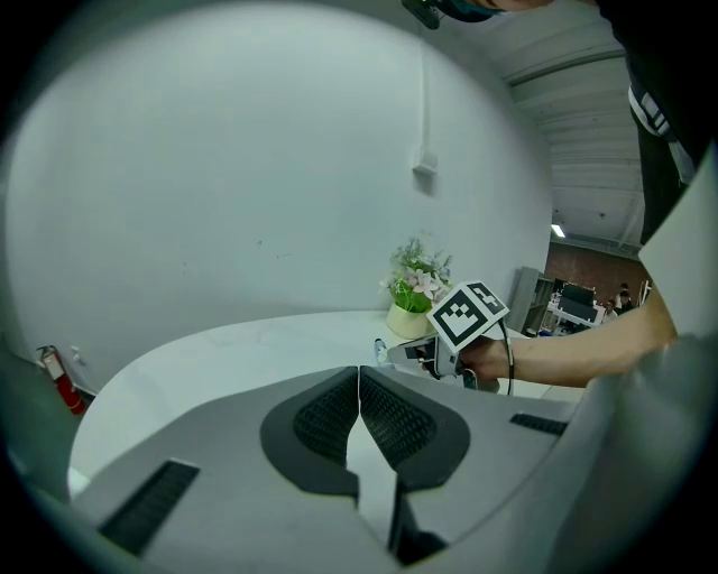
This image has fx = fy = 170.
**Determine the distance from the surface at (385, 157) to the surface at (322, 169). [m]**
0.228

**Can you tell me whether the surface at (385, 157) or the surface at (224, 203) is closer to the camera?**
surface at (224, 203)

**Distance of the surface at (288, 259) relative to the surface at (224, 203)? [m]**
0.256

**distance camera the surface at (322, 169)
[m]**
0.459

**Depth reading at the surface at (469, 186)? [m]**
0.653

